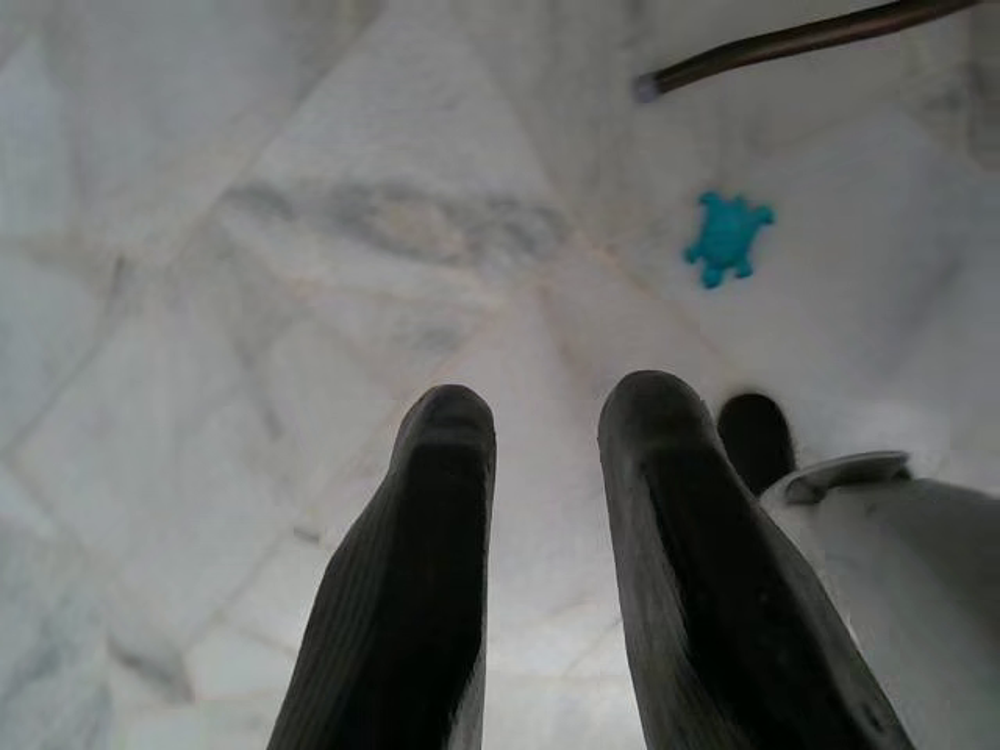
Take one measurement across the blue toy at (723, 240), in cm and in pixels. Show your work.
True size ≈ 9.1 cm
Endpoints: (705, 286), (742, 197)
Size in the image = √((742 - 705)² + (286 - 197)²) = 96 px
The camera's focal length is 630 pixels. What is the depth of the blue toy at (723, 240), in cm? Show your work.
Depth = focal length × true size / size in the image = 630 × 9.1 / 96 = 59.7 cm
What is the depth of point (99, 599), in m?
0.719
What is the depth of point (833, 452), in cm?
60.2
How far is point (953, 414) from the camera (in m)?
0.590
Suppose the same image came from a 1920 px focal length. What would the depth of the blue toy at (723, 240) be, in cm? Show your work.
Depth = focal length × true size / size in the image = 1920 × 9.1 / 96 = 182.0 cm
